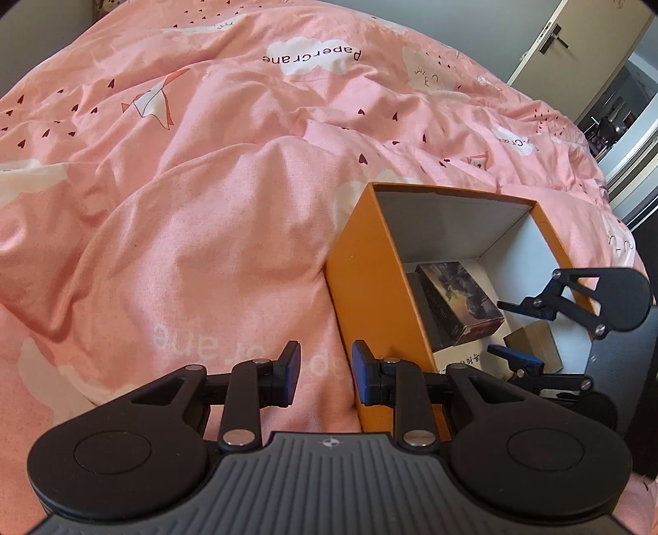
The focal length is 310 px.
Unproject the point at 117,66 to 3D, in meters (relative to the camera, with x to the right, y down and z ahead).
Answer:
(-0.327, -0.322, 0.301)

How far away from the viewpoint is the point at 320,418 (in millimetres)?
206

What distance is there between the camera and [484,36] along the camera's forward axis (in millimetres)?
1247

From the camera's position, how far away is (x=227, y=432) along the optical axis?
0.203 feet

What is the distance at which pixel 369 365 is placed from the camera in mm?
110

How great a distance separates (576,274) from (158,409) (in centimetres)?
24.1

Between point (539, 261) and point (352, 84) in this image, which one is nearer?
point (539, 261)

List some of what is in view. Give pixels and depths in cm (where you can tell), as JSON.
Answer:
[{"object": "orange box", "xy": [370, 280], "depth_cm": 19.8}, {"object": "pink bedspread", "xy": [185, 206], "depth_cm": 23.0}, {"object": "door", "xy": [576, 45]}]

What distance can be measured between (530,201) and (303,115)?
0.291m

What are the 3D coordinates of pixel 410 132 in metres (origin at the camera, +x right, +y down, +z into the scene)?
(0.124, -0.219, 0.423)

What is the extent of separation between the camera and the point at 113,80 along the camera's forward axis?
0.288 m

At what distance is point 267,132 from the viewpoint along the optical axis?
313 mm

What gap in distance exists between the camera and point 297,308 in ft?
0.791

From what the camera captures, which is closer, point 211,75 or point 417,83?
point 211,75

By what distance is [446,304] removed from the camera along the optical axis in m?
0.247

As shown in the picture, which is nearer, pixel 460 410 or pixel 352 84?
pixel 460 410

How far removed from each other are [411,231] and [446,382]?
0.193 m

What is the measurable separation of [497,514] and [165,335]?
202 millimetres
